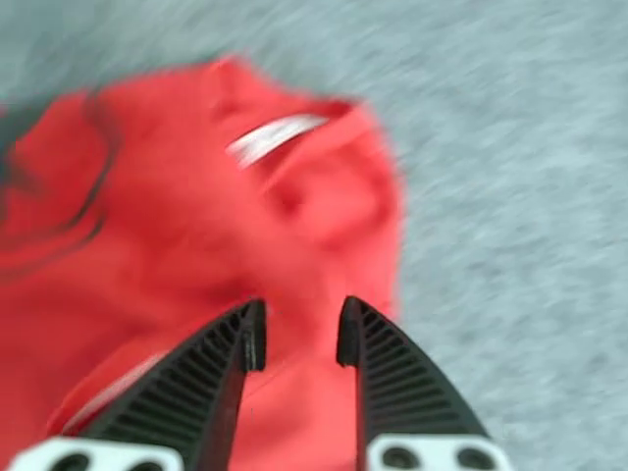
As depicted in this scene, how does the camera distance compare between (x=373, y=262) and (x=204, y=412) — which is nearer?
(x=204, y=412)

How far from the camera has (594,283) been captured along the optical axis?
0.16 m

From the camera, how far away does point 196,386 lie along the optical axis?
92 mm

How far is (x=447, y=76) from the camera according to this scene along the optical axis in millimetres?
167

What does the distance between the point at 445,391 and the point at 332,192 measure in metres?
0.08

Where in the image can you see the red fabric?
(178,226)

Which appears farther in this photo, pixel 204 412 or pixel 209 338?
pixel 209 338

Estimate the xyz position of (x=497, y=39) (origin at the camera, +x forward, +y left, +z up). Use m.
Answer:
(0.166, -0.070, 0.071)

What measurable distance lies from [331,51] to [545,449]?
168 mm

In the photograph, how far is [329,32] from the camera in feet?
0.56

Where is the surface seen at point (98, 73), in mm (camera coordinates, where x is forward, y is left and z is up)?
(177, 83, 62)

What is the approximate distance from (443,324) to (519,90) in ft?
0.30

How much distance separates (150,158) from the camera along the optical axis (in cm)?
15.4

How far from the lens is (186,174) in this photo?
0.15 metres

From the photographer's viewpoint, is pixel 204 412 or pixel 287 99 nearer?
pixel 204 412

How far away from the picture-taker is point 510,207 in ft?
0.54

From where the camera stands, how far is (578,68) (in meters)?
0.16

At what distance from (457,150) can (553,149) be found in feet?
0.11
